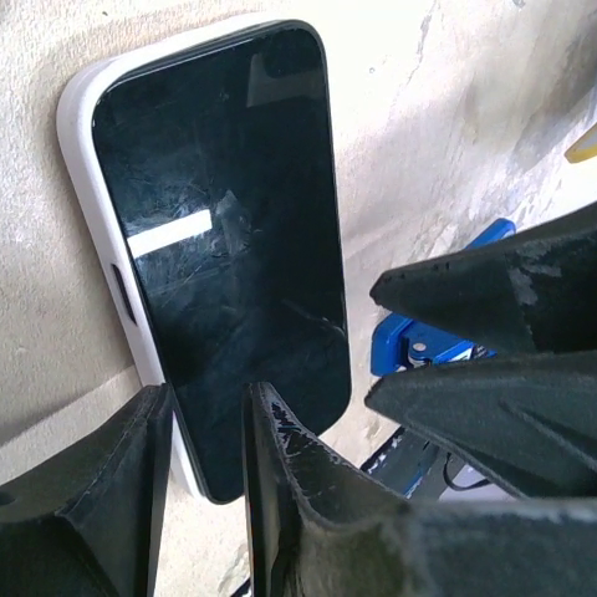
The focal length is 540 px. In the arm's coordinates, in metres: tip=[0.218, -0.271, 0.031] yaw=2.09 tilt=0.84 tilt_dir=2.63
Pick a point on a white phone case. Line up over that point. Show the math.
White phone case: at (87, 86)
Going straight down, the gripper lands at: (184, 378)
Error right in the picture ≈ -0.019 m
Error up in the picture ≈ 0.079 m
Picture right, in the arm's axes = (cos(yaw), sin(yaw)) = (cos(2.09), sin(2.09)) = (-0.496, 0.868)
Picture up, in the arm's axes = (-sin(yaw), cos(yaw)) = (-0.868, -0.496)
Move = error right × picture right + error up × picture up = -0.019 × (-0.496, 0.868) + 0.079 × (-0.868, -0.496) = (-0.059, -0.056) m
Goal = tip + move = (0.218, -0.271) + (-0.059, -0.056) = (0.159, -0.327) m
Distance to move = √((-0.059)² + (-0.056)²) = 0.081 m
Already lined up (within 0.02 m)? 0.081 ≥ 0.02, so no
